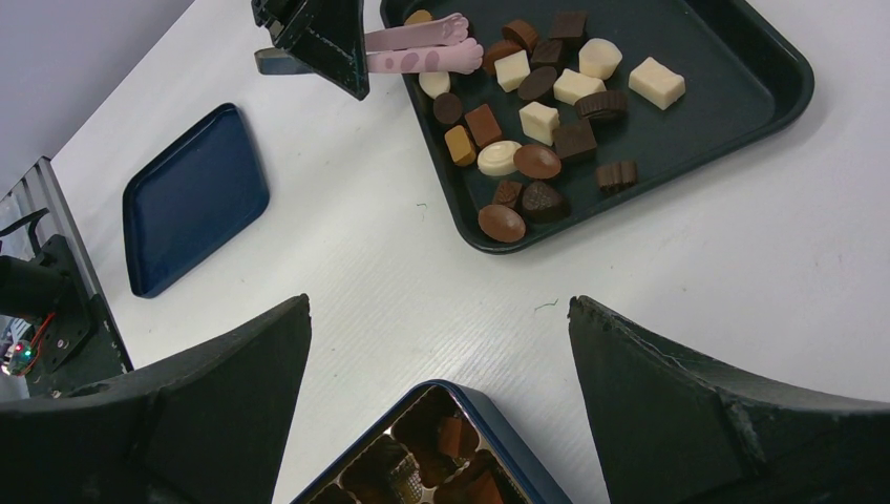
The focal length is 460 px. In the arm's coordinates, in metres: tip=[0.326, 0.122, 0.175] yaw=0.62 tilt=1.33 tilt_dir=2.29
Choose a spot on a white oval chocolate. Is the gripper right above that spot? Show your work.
White oval chocolate: pixel (495, 156)
Where the gripper would land: (537, 378)
Error right in the picture ≈ -0.015 m
Error up in the picture ≈ 0.164 m
Picture right, in the arm's axes = (cos(yaw), sin(yaw)) = (cos(0.62), sin(0.62)) = (0.814, 0.581)
Picture up, in the arm's axes = (-sin(yaw), cos(yaw)) = (-0.581, 0.814)
Move = error right × picture right + error up × picture up = -0.015 × (0.814, 0.581) + 0.164 × (-0.581, 0.814) = (-0.107, 0.125) m
New position = tip + move = (0.326, 0.122) + (-0.107, 0.125) = (0.219, 0.247) m
Length of the move = √((-0.107)² + 0.125²) = 0.165 m
Lined up (within 0.02 m)? 0.165 ≥ 0.02, so no
